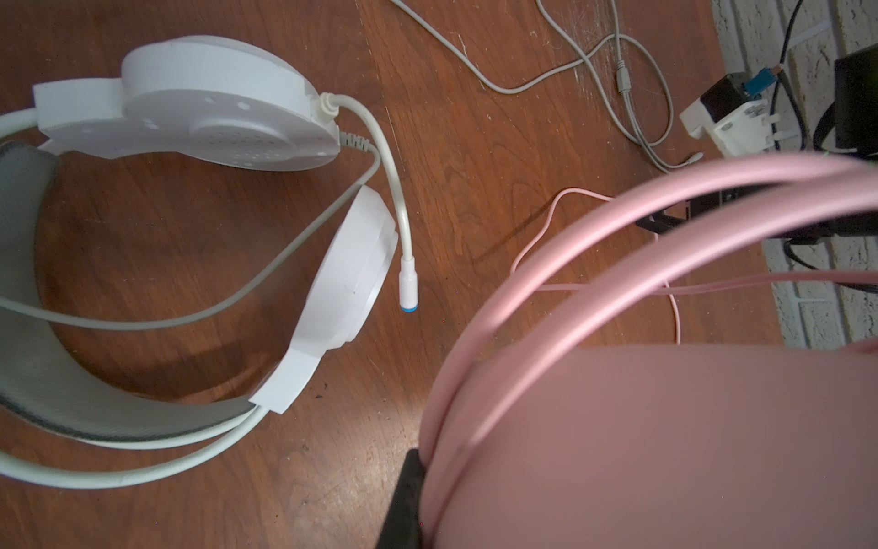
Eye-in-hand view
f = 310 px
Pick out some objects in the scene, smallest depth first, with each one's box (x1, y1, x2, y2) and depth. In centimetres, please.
- white headset: [0, 36, 418, 488]; 13.4 cm
- white cable: [315, 93, 418, 312]; 14.5 cm

